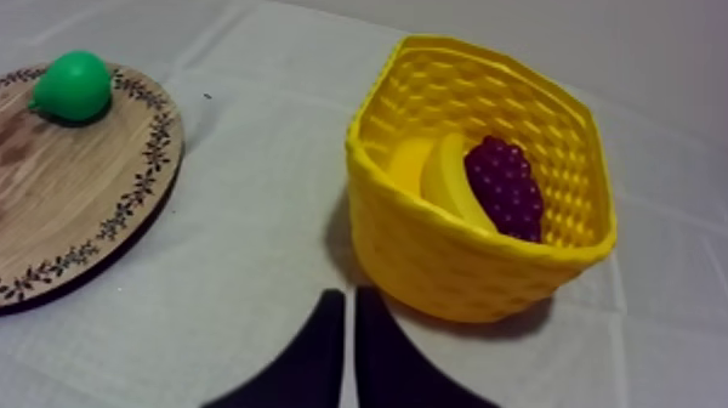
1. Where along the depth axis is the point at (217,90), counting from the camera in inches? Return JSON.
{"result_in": 17.4}
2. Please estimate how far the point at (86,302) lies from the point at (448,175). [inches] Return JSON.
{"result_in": 11.0}
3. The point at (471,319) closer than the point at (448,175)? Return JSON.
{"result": true}
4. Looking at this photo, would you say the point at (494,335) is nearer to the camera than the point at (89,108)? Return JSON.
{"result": true}
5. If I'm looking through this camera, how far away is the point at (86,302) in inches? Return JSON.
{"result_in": 10.4}
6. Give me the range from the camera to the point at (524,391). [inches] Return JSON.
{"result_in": 11.3}
